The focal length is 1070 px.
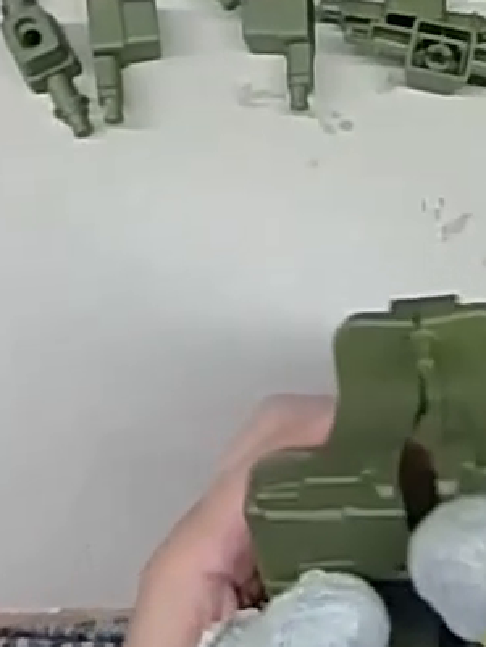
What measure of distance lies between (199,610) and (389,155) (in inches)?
7.33

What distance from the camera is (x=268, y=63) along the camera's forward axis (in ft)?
1.301

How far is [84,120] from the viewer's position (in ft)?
1.306

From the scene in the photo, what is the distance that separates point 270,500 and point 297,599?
23 millimetres

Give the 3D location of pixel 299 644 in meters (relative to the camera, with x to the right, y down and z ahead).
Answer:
(0.013, 0.070, 0.242)

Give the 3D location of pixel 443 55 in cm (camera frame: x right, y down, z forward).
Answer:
(7.3, -9.8, 38.3)

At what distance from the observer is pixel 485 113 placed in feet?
1.290

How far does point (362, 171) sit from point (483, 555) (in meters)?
0.210

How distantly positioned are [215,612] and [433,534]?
3.33 inches

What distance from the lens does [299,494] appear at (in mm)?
240

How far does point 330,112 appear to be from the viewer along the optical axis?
39.6cm

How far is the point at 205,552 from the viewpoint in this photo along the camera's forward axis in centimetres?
29.3

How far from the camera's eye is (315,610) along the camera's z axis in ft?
0.793

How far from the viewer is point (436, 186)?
15.38 inches

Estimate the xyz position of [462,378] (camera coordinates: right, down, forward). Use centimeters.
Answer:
(5.0, 1.2, 24.1)

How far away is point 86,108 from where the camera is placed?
1.307 ft

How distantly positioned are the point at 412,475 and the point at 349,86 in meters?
0.208
